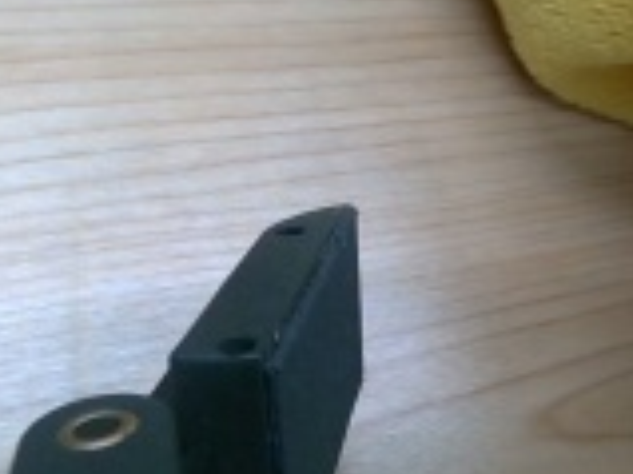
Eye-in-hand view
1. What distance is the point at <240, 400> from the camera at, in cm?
7.3 cm
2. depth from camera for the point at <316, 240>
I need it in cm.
9.4 cm
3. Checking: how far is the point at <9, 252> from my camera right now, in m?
0.137 m
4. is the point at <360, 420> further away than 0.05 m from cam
yes
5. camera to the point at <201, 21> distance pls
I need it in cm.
16.6 cm
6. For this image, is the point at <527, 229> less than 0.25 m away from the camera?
yes
